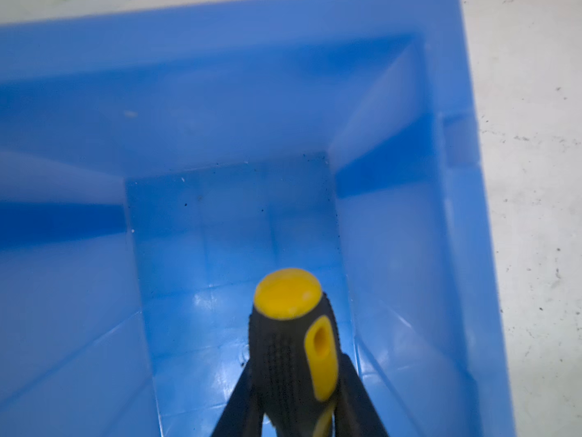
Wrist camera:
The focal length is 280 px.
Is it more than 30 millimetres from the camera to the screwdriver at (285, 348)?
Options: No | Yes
Yes
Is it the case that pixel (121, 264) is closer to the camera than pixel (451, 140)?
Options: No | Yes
No
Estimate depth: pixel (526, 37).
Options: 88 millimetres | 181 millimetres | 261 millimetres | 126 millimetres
181 millimetres
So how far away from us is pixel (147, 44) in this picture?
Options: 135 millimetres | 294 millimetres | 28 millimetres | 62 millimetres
62 millimetres
